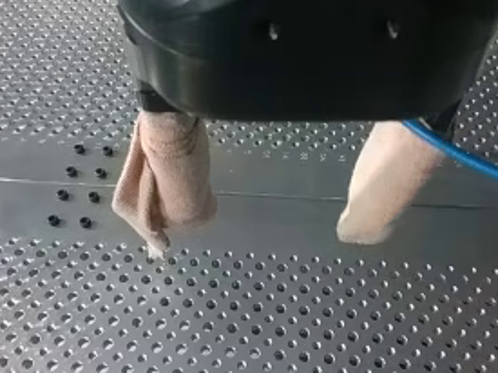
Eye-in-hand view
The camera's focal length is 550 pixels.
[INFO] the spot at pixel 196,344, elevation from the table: 0 cm.
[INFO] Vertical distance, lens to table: 44 cm.
